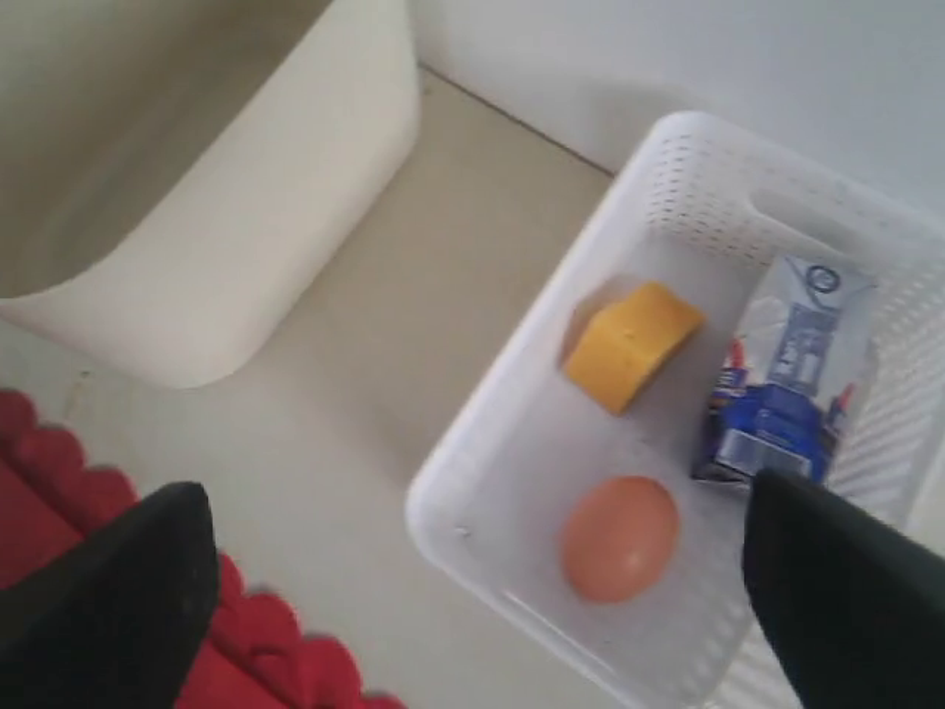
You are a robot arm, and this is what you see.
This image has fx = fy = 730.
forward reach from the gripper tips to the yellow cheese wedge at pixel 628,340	0.19 m
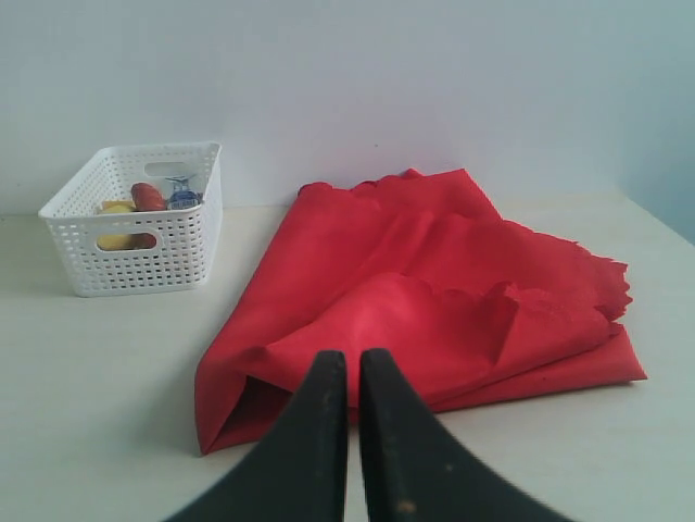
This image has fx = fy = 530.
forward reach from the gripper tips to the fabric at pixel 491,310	0.25 m
